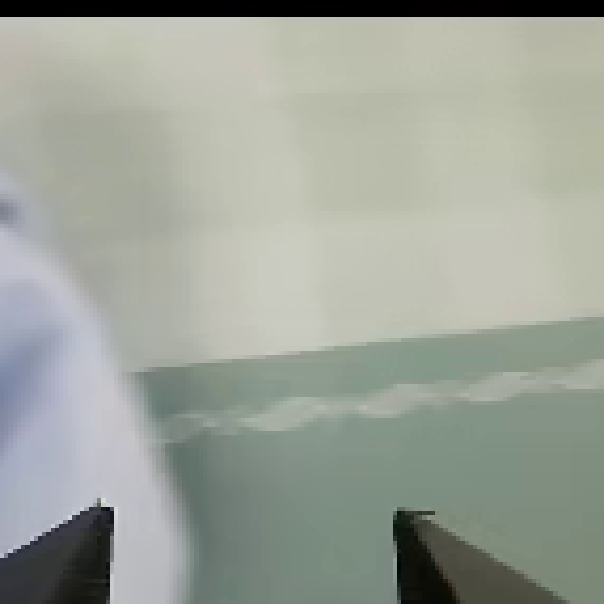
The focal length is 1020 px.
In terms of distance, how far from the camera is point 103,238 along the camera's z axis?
0.297 m

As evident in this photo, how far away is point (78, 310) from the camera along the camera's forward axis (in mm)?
294

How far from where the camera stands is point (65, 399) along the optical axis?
0.292 m

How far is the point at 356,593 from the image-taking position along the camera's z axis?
30.6 centimetres

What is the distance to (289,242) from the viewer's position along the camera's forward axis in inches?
12.12

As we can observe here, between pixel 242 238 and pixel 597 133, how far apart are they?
0.385 ft

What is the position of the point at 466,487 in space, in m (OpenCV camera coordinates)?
(0.051, 0.058, 0.315)

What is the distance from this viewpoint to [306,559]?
0.997 feet

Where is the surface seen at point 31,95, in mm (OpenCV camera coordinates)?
(-78, -60, 295)

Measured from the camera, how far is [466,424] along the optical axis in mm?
316

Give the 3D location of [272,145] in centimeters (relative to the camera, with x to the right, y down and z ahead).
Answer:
(-0.9, -4.7, 30.8)

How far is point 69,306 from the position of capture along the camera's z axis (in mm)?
294

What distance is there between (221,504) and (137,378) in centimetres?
4.6

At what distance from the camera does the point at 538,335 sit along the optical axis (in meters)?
0.321

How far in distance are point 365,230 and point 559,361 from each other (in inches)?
2.94

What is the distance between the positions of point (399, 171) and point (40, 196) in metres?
0.108

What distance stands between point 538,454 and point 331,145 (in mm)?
116

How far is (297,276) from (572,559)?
12.5 centimetres
